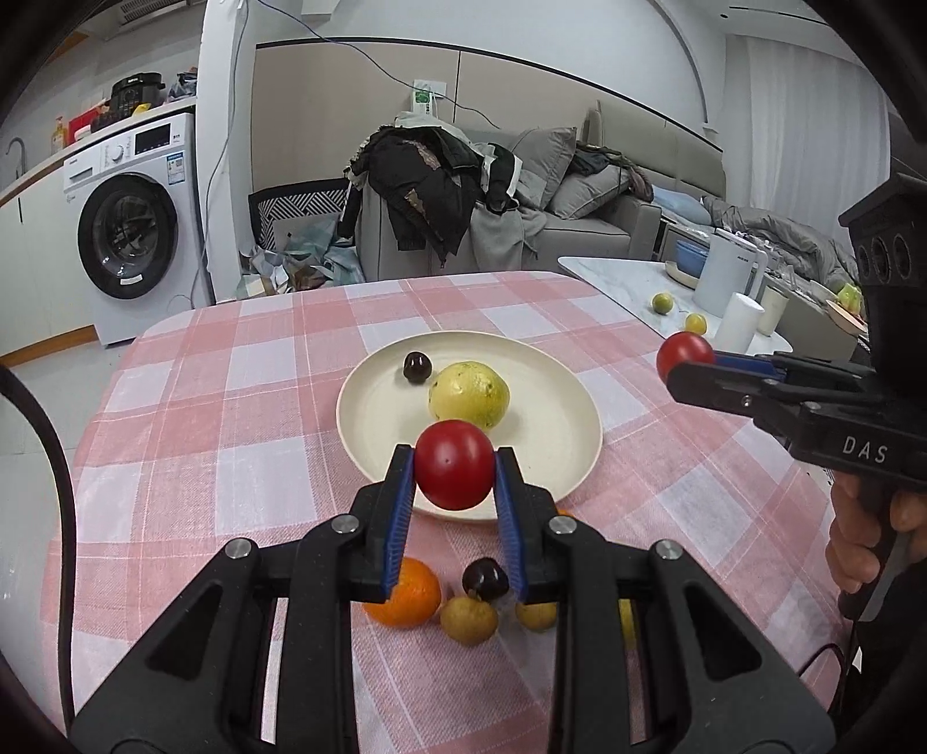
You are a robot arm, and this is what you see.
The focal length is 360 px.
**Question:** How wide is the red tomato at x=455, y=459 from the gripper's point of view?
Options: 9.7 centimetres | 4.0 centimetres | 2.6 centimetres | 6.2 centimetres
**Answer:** 2.6 centimetres

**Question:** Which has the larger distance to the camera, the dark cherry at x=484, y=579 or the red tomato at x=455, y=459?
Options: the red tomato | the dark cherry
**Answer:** the dark cherry

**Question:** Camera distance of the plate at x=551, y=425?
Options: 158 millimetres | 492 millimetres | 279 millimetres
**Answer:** 279 millimetres

